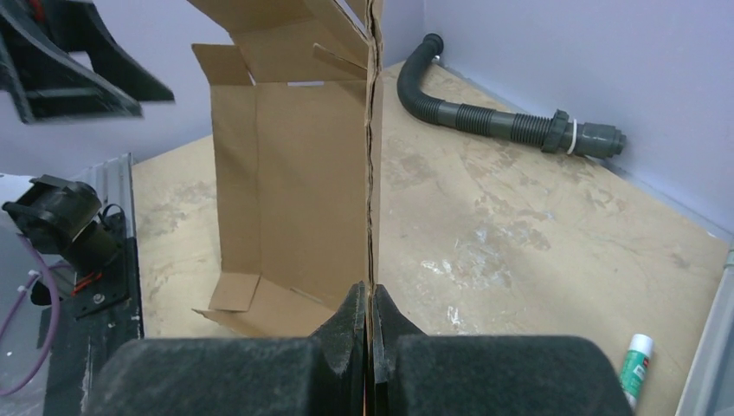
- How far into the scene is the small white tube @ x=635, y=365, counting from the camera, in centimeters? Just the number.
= 37
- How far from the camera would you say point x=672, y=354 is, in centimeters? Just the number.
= 39
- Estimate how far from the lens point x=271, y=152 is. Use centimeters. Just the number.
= 45
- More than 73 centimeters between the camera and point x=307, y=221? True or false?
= False
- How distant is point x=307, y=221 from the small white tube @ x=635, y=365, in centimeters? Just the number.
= 38
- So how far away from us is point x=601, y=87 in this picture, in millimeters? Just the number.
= 576
